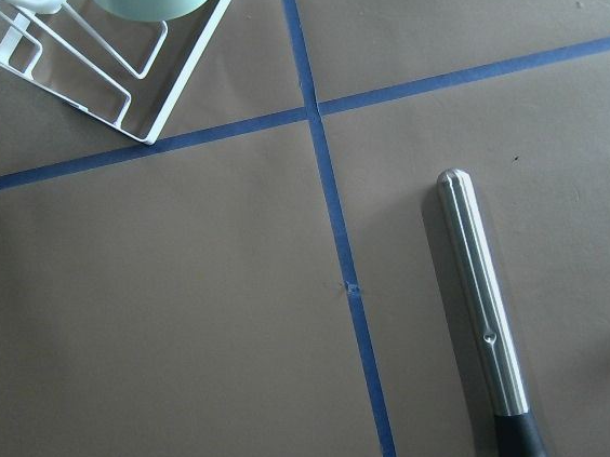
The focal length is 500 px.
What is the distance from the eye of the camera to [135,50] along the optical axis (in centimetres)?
37.5

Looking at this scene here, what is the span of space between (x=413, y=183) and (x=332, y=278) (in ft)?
0.298

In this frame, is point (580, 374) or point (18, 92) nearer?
point (580, 374)

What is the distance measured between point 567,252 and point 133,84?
0.339 metres

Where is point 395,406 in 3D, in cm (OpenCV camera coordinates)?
(6.5, 12.9, 36.1)

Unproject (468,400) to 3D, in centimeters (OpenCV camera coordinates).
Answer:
(11.7, 12.3, 35.8)

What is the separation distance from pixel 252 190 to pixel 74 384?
0.194 metres

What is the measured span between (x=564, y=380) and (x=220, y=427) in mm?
249

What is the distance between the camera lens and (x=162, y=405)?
36.9 cm

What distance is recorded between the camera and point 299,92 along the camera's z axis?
371mm

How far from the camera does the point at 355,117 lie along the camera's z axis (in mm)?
368

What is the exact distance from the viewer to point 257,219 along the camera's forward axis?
0.370 metres

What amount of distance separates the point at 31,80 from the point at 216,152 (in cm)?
14.5

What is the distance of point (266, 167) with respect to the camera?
371 mm

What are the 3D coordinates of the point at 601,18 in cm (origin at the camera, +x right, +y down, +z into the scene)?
(21.5, -15.2, 36.0)

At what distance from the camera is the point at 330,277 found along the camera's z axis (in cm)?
36.6

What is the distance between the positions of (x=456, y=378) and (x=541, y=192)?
147mm

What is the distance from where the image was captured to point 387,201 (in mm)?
365

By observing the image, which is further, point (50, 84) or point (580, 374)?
point (50, 84)

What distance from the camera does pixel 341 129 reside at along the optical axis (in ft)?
1.209
